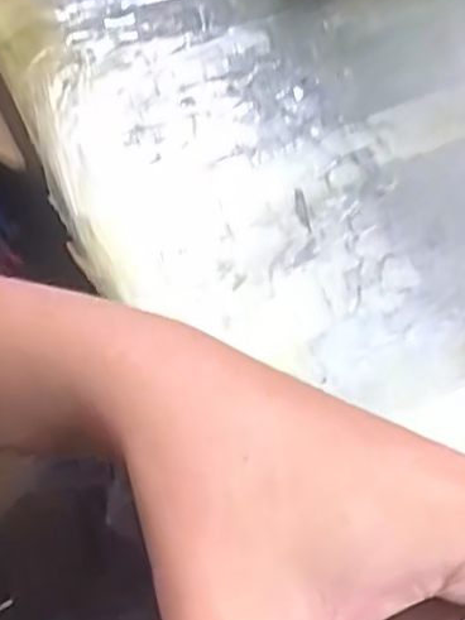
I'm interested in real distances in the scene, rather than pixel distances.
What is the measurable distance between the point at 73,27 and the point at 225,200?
0.18 metres

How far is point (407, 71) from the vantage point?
19.90 inches

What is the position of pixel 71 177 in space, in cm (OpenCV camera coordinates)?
(-9.8, -7.7, 46.1)

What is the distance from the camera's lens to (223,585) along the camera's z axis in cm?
13.3

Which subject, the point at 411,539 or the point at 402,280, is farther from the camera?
the point at 402,280

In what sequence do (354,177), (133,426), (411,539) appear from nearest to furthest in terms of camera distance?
(411,539)
(133,426)
(354,177)

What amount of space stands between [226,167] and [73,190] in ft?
0.31

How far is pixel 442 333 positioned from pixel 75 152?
0.814 ft

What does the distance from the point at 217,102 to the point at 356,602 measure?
400 millimetres

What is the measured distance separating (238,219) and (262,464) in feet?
0.98

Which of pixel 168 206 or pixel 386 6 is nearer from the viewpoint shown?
pixel 168 206

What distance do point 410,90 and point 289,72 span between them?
78 millimetres

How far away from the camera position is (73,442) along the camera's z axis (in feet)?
0.67

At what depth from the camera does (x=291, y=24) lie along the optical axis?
532mm

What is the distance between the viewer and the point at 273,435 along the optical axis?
153 mm

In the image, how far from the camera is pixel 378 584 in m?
0.13

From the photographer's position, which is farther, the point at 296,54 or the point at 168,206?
the point at 296,54

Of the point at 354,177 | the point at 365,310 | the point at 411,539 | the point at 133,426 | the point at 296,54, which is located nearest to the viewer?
the point at 411,539

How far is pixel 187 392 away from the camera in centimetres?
16.2

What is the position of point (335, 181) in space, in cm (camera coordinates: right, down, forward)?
(6.2, -7.4, 45.5)

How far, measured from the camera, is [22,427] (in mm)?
213

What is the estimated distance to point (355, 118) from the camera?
0.48m

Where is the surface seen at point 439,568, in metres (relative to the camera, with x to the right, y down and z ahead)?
(0.040, 0.050, 0.133)
